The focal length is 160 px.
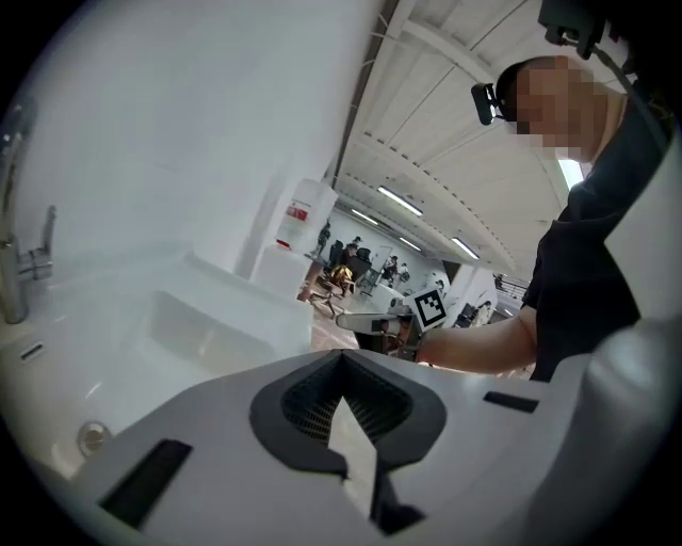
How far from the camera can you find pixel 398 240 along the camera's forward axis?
17.807ft

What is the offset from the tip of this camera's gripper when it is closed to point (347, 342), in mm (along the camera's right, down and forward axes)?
(71, 855, 1868)

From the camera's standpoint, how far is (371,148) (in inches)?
90.81

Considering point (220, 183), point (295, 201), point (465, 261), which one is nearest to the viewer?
point (220, 183)

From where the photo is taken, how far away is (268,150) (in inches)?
25.74

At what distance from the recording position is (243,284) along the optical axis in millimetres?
447

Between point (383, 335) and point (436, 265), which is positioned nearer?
point (383, 335)

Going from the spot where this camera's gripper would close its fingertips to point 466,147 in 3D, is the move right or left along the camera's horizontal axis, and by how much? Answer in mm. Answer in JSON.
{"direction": "right", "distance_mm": 1611}

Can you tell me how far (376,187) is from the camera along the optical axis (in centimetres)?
409.0

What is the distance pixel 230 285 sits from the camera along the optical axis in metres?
0.412

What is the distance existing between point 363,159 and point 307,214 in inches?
119.33

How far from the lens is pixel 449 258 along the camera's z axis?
210.41 inches

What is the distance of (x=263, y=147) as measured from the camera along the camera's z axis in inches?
23.71

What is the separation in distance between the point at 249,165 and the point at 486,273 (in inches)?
279.01

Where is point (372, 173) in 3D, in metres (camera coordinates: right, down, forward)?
(0.731, -2.381, 3.443)

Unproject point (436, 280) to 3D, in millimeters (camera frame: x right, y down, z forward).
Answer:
(3570, 310, 5551)

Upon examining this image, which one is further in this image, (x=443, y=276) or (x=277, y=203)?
(x=443, y=276)

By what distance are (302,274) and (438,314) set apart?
31.84 inches

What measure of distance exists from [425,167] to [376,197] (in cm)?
242.4

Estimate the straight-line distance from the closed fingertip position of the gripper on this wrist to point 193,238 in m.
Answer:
0.683

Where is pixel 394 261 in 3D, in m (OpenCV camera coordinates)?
(1.739, -0.362, 5.108)

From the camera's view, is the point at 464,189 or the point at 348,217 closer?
the point at 464,189

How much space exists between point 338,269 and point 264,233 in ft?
4.517

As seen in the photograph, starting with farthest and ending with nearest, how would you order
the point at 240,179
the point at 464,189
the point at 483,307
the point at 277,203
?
the point at 483,307 → the point at 464,189 → the point at 277,203 → the point at 240,179

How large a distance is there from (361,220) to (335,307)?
3.493 metres

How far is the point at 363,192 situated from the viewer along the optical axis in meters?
4.685

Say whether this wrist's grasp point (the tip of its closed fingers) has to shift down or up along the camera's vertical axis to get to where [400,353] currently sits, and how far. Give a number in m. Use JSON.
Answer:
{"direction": "down", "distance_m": 0.087}
